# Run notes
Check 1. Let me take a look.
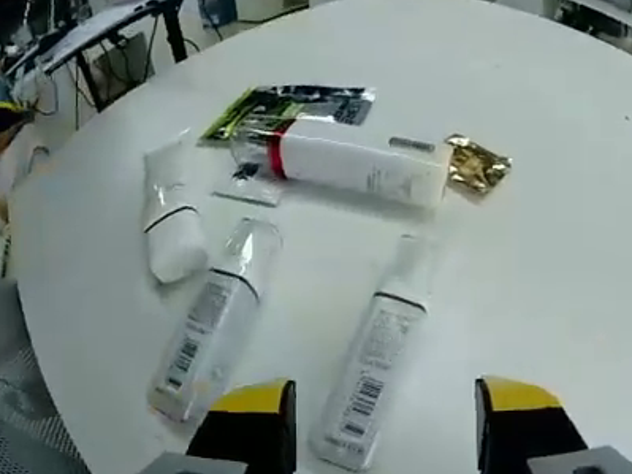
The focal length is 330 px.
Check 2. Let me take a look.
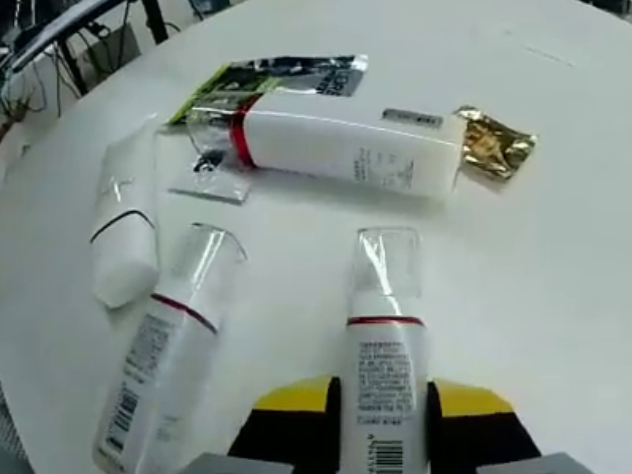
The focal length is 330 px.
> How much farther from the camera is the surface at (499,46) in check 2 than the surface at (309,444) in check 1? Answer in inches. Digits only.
5.8
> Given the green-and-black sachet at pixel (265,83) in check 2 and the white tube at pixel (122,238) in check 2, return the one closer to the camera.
white tube
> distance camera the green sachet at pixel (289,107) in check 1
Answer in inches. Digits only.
13.0
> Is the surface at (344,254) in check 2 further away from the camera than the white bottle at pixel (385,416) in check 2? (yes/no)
Yes.
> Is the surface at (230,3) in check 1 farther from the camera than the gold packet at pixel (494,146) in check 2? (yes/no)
Yes.
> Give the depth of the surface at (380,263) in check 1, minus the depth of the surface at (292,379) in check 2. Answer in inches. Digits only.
2.8
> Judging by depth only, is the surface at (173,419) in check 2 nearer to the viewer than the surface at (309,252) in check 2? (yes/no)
Yes.
